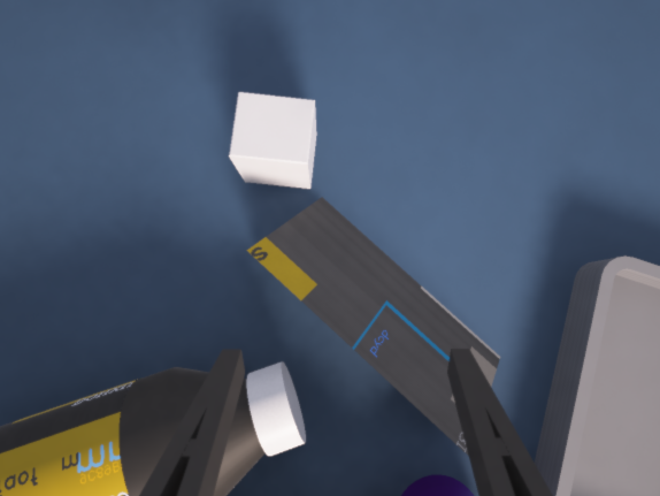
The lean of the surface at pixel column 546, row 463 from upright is 0 deg.
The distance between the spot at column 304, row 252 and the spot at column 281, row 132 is 5 cm.
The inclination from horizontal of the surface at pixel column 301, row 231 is 41 deg.
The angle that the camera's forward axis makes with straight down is 8 deg.
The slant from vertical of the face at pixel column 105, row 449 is 70 deg.
